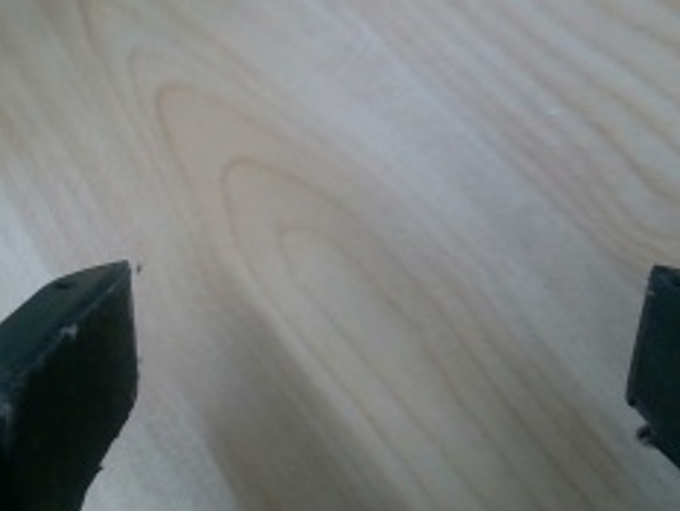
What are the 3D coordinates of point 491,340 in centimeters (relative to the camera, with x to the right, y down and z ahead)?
(2.9, 1.6, 12.3)

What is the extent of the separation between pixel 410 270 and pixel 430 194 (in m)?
0.018

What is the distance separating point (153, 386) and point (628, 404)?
0.090 meters

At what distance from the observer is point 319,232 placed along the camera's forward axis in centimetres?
13.6

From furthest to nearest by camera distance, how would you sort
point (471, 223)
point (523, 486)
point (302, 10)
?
point (302, 10)
point (471, 223)
point (523, 486)

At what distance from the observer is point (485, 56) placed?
14.9 centimetres

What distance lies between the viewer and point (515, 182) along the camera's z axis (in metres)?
0.135

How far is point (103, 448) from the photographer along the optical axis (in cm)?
8.5

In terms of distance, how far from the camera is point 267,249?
13.5 centimetres

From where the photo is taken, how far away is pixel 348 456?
0.117m

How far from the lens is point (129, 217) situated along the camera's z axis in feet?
0.466

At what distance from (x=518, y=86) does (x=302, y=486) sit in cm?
9.8

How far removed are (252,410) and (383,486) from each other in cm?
2.9

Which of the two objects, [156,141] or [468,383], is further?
[156,141]

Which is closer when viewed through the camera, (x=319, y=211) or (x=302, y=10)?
(x=319, y=211)

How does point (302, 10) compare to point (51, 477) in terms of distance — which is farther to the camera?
point (302, 10)

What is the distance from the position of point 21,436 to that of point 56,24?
0.456 feet

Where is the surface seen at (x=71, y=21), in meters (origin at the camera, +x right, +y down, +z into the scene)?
(-0.072, -0.063, 0.168)

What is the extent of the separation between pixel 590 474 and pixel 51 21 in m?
0.169

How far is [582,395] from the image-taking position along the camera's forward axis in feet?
0.384

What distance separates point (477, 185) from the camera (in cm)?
13.6

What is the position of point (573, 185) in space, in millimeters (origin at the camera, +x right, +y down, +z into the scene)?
(48, -15, 134)

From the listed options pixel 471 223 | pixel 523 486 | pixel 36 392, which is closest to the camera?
pixel 36 392
